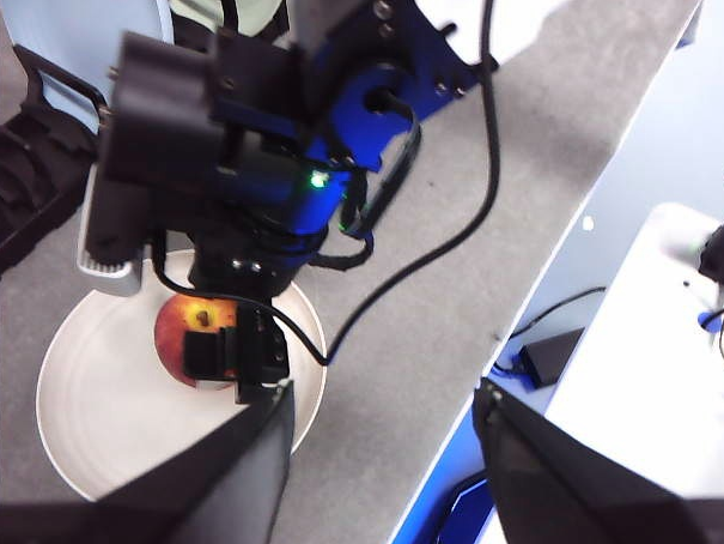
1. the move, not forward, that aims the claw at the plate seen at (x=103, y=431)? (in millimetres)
202 mm to the left, 162 mm down
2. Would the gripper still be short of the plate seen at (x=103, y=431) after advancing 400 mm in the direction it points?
no
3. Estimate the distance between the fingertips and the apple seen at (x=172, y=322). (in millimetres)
roughly 245 mm
